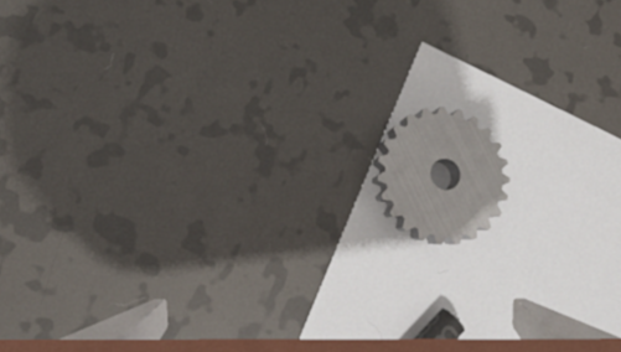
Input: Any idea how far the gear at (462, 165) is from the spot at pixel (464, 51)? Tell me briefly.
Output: Close to 50mm.
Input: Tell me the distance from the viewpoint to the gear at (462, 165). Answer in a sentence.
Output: I'd say 170mm.
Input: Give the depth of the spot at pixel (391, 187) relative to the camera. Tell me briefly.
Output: Approximately 166mm.
